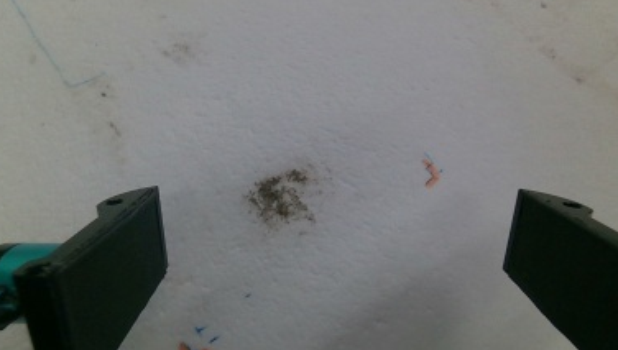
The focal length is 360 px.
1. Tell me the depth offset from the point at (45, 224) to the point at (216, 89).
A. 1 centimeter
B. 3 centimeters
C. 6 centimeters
B.
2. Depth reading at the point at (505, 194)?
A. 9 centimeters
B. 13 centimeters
B.
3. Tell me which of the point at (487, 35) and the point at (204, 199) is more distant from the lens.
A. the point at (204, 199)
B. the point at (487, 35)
B.
